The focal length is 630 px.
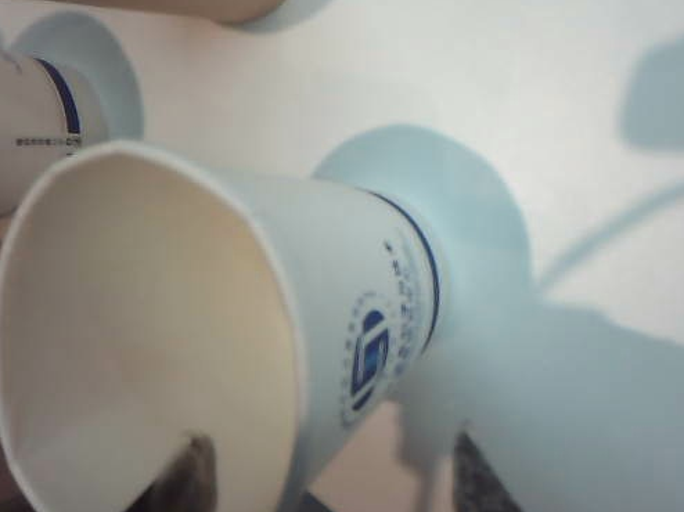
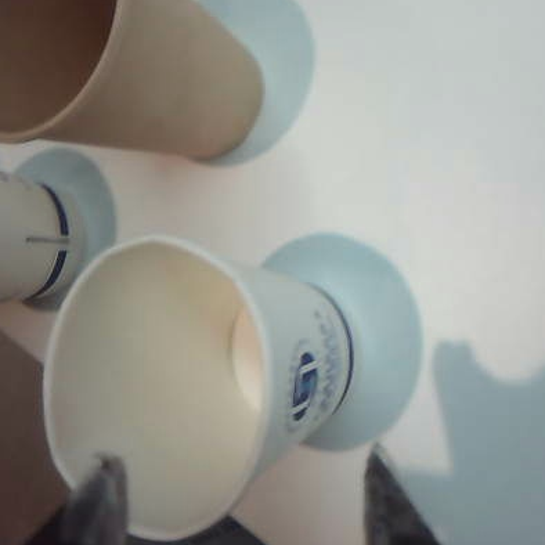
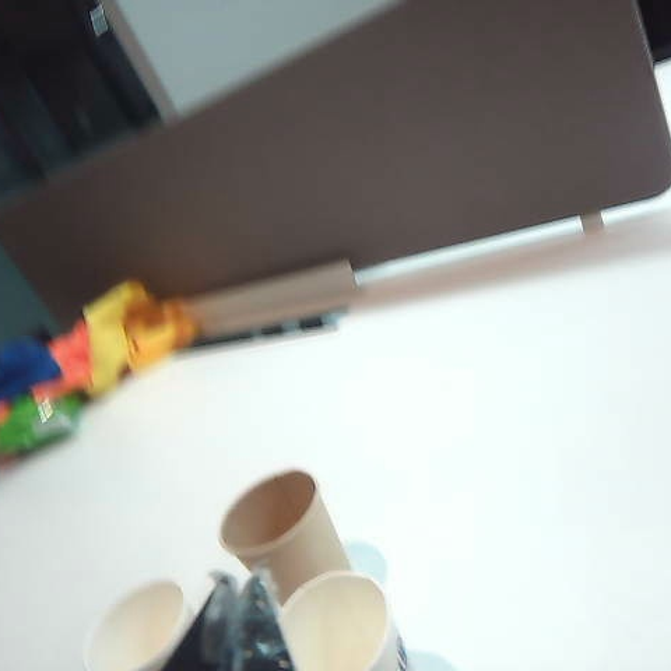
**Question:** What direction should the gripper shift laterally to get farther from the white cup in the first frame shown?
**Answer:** right

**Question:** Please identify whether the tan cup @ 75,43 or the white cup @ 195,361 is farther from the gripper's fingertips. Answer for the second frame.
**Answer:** tan cup

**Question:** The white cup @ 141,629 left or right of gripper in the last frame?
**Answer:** left

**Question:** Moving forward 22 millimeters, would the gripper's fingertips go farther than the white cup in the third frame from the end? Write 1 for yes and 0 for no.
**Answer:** 0

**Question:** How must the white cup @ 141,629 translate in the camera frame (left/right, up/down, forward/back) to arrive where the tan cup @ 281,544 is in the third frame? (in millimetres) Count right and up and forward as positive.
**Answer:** (89, 58, -12)

